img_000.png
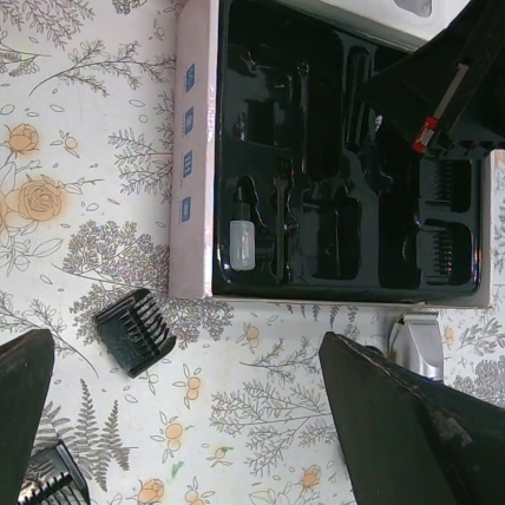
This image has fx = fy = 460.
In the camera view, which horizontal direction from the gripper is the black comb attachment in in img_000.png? left
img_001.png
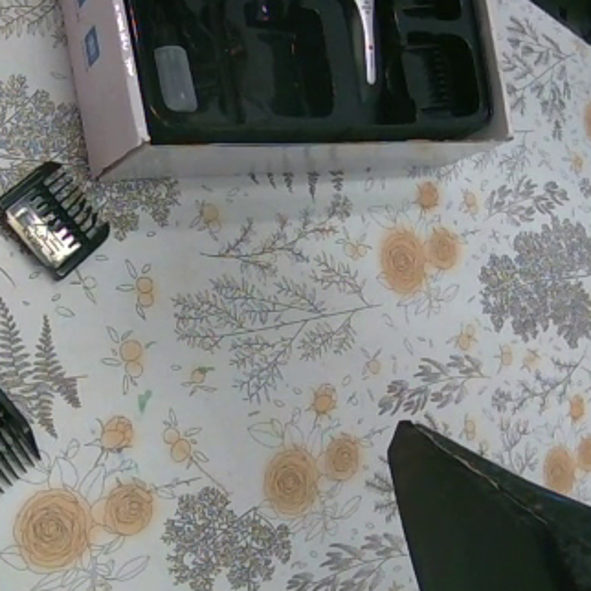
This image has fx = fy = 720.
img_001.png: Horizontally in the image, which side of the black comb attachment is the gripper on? right
